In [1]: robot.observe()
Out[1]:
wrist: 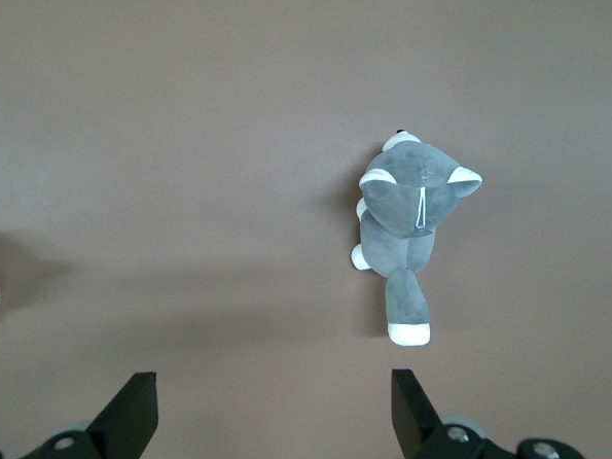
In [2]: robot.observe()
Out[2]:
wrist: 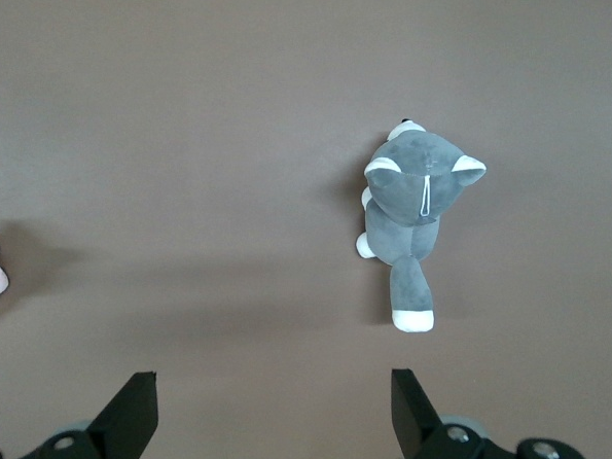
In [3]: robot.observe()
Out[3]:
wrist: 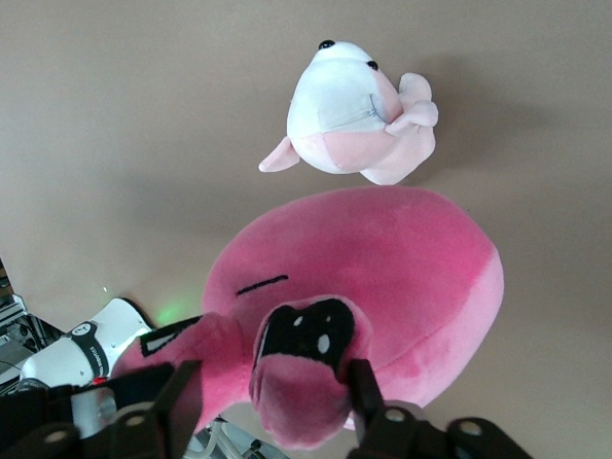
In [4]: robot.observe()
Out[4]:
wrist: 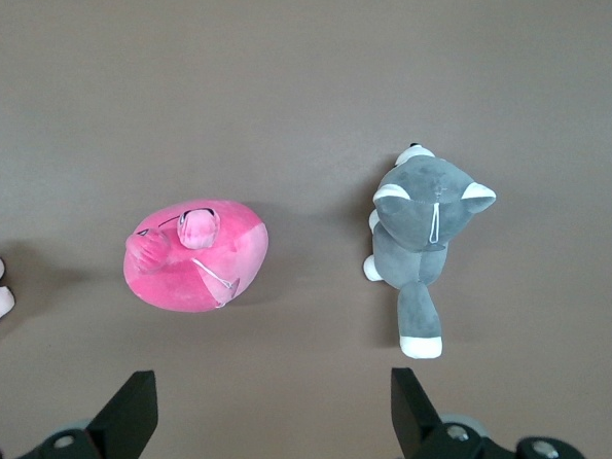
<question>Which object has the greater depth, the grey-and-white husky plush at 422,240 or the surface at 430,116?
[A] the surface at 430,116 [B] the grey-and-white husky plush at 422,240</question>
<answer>A</answer>
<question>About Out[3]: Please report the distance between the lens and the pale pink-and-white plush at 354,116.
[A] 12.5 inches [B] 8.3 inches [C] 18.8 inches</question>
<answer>A</answer>
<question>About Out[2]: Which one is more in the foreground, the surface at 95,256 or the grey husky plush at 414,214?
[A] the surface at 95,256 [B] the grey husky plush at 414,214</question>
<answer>B</answer>
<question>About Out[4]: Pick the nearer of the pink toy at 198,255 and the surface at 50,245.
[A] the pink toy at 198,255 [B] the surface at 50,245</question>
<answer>A</answer>
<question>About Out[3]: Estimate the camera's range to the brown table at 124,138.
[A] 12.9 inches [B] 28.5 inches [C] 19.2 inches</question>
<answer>B</answer>
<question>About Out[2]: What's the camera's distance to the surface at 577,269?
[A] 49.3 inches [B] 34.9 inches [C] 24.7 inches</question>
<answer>C</answer>
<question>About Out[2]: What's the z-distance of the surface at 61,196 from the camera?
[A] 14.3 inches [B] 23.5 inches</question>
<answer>B</answer>
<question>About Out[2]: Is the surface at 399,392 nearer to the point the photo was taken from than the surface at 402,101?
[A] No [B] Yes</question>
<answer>B</answer>
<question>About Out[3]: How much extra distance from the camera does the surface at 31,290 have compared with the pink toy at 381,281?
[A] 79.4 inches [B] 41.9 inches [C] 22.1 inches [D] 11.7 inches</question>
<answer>B</answer>
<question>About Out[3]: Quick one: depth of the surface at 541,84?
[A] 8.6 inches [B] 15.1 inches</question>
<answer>B</answer>
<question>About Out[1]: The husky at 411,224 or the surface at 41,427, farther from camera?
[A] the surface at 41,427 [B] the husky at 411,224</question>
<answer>A</answer>
